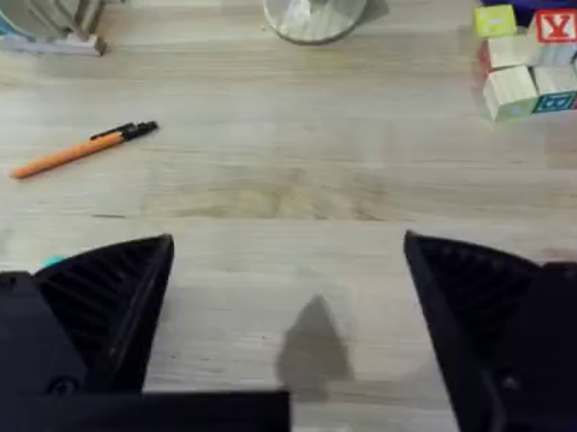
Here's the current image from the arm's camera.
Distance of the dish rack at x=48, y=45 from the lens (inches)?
20.6 inches
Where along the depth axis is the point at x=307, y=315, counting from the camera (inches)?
15.7 inches
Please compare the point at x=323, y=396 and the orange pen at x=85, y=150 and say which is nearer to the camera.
The point at x=323, y=396
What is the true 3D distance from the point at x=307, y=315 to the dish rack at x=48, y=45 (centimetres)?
38.2 centimetres
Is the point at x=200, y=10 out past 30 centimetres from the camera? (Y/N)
Y
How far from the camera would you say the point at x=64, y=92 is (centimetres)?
51.1 centimetres
